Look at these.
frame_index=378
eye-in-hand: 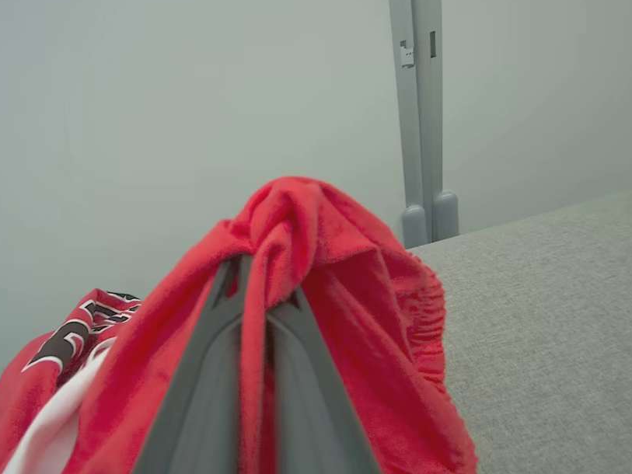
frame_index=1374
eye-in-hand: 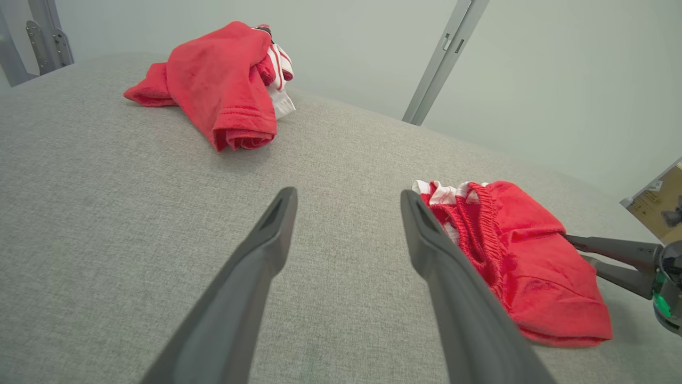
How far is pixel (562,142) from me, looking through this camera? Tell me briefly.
Around 78.5 centimeters.
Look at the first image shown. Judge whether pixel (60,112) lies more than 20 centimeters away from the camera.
Yes
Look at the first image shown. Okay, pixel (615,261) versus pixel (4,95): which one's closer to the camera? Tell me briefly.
Pixel (615,261) is closest.
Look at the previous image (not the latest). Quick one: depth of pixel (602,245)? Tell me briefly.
About 28.7 centimeters.
